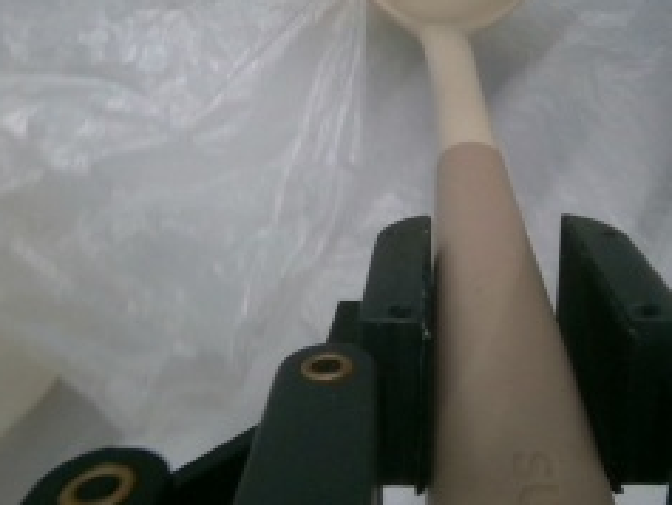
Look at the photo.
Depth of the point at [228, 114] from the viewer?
It's roughly 23.8 cm from the lens.
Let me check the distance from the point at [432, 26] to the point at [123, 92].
11.9 cm or so.
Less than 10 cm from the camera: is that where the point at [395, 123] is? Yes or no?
no
